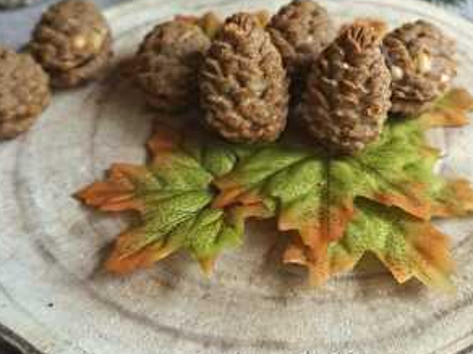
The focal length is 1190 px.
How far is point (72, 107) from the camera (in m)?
0.581
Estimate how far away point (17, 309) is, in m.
0.491
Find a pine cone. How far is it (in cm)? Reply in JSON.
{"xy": [245, 83], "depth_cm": 52.3}
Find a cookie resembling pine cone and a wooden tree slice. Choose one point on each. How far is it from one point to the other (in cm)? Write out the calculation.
Cookie resembling pine cone: at (349, 91), depth ≈ 51.3 cm
Wooden tree slice: at (256, 296), depth ≈ 49.6 cm
Gap in the image plane ≈ 9.5 cm
Depth gap = 51.3 − 49.6 = 1.7 cm
Total distance = √(gap in the image plane² + depth gap²) = √(9.5² + 1.7²) = 9.7 cm
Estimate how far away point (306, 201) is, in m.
0.515
